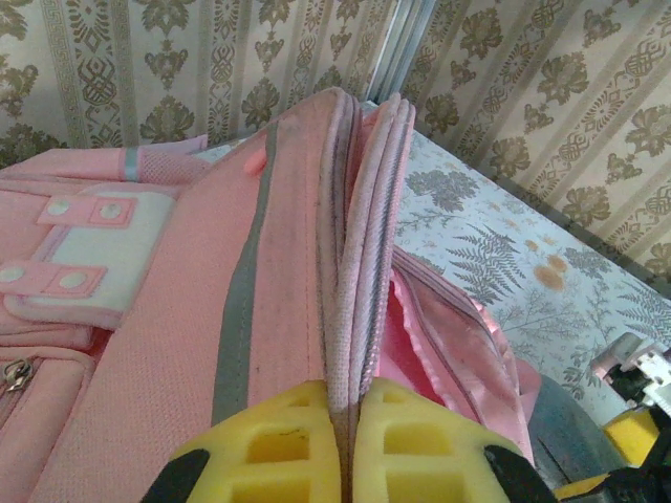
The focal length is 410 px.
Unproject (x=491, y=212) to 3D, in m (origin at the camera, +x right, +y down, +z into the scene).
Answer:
(0.214, -0.056, 0.574)

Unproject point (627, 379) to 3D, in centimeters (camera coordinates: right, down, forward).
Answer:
(18.7, 8.3, 26.2)

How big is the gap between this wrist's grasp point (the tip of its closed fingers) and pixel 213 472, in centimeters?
4.1

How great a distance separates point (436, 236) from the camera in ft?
1.636

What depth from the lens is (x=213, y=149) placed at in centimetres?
49.0

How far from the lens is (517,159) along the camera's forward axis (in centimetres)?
66.8

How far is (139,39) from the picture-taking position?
373 millimetres

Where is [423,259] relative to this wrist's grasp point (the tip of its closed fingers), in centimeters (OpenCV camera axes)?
(9.3, -2.6, 36.9)

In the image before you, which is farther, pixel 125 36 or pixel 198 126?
pixel 198 126

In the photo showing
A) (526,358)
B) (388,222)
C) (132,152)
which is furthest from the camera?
(526,358)

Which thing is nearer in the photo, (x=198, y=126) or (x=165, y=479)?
(x=165, y=479)

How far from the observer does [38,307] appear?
21.9cm

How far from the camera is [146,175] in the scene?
34.8 centimetres

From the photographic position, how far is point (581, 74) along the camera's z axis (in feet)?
1.848

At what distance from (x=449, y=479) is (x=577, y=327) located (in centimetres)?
47.7

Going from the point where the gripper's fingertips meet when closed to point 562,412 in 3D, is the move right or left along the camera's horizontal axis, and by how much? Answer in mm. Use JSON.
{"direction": "right", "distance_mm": 187}

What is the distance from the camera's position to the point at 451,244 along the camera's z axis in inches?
19.56

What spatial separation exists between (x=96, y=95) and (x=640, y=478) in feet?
1.670

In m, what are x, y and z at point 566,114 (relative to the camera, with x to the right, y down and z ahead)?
(0.335, -0.202, 0.595)

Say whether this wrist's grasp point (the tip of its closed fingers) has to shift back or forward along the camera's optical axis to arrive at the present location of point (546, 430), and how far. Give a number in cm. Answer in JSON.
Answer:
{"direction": "forward", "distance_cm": 24.2}

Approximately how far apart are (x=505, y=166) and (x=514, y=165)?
0.55 inches

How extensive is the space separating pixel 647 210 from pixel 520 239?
20.7 cm

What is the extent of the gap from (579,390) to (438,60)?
54.1 cm

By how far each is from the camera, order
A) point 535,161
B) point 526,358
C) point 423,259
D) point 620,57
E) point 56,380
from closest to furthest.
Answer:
point 56,380 → point 526,358 → point 423,259 → point 620,57 → point 535,161

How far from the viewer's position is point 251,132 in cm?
57.1

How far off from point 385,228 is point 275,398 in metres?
0.043
